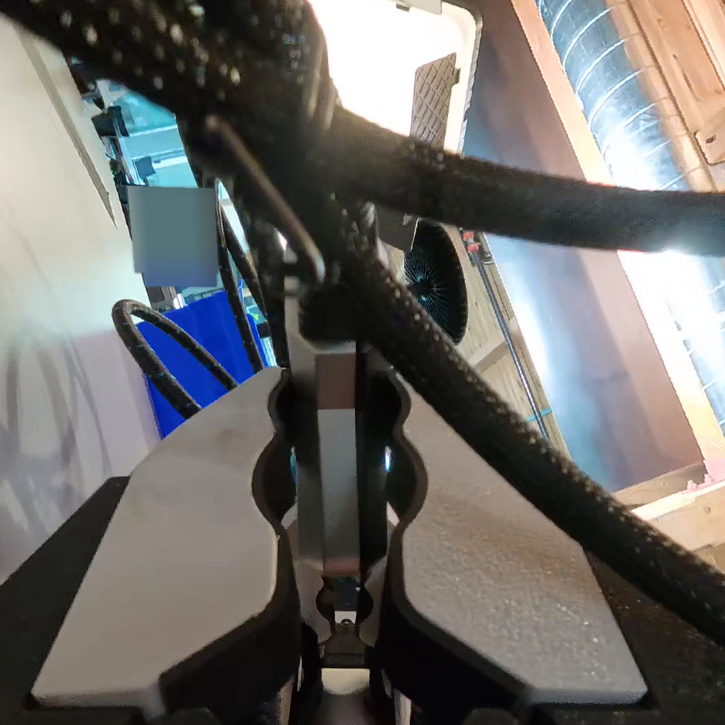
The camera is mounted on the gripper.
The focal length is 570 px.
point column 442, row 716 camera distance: 6.9 cm
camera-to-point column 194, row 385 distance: 47.8 cm
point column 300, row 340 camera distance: 10.7 cm
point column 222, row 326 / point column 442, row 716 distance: 46.1 cm
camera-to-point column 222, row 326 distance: 50.4 cm
